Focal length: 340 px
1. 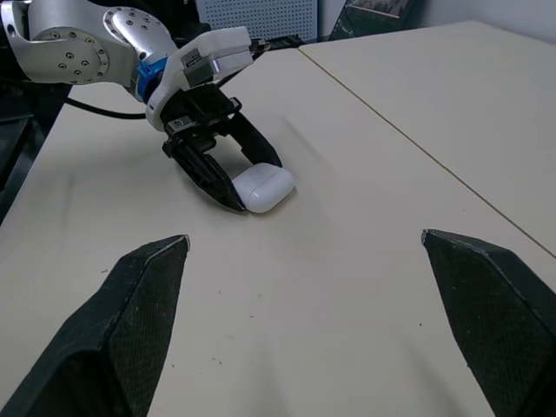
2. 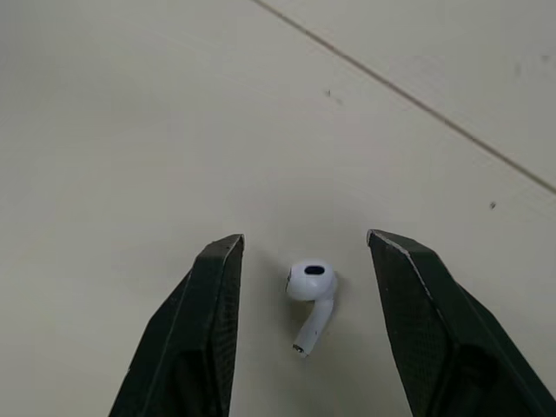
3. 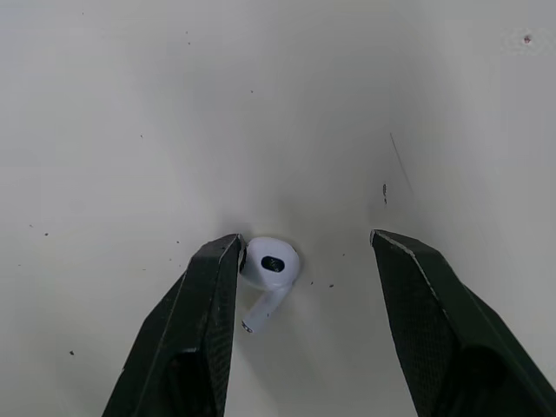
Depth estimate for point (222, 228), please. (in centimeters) 10.7
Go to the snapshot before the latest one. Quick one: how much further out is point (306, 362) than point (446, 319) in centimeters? 4.1
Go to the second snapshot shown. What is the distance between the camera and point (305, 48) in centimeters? 17.1
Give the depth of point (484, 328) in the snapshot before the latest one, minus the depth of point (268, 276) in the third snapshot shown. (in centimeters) -4.1
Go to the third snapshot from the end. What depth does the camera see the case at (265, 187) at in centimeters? 28.3
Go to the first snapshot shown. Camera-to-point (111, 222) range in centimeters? 29.3
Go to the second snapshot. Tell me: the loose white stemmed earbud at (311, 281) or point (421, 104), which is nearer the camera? loose white stemmed earbud at (311, 281)
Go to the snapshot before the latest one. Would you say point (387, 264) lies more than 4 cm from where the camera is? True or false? true
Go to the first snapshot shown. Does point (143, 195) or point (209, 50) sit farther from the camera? point (143, 195)
